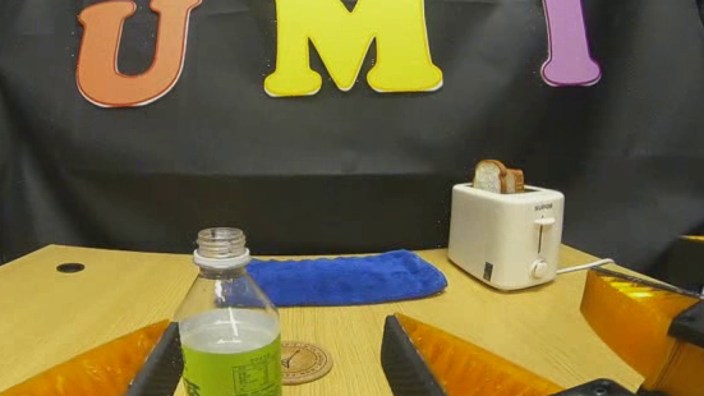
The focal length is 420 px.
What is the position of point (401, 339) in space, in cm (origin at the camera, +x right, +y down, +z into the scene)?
(1.9, 5.7, 13.7)

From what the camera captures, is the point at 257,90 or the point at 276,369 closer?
the point at 276,369

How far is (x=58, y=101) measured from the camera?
67.6 centimetres

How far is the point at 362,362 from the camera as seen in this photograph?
0.382 m

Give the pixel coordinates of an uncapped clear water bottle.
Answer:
[230,369]

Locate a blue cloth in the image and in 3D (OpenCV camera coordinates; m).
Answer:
(344, 277), at (-0.008, 0.133, 0.588)

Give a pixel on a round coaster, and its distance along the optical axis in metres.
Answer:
(304, 363), 0.372 metres

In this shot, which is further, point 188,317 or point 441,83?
point 441,83

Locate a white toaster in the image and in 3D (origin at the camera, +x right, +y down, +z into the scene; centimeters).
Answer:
(507, 239), at (21.8, 6.8, 53.9)

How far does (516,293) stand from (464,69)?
45.4 centimetres

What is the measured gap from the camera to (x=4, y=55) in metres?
0.637

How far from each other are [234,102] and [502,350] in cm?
62.1

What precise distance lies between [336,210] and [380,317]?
284 mm

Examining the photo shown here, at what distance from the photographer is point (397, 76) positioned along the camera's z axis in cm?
70.6

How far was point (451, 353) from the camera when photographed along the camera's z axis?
127 mm

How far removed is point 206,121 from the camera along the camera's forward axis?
2.297 feet

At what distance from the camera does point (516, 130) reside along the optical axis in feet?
2.420

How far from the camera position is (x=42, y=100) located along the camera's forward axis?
0.668 meters

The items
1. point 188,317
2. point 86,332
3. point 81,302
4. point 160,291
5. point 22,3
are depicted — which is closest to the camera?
point 188,317

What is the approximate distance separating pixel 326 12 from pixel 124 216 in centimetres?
60.5

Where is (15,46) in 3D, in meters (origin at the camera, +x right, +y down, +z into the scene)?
(-0.767, -0.387, 0.645)
